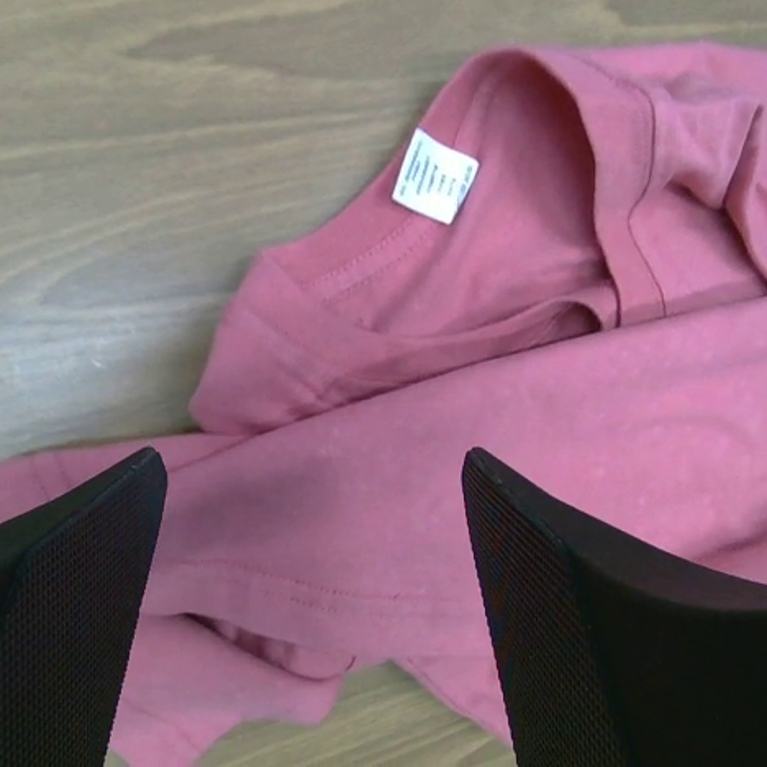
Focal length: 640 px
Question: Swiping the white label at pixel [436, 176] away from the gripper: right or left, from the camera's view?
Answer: Right

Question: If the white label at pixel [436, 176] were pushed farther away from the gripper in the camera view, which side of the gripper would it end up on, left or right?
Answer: Right

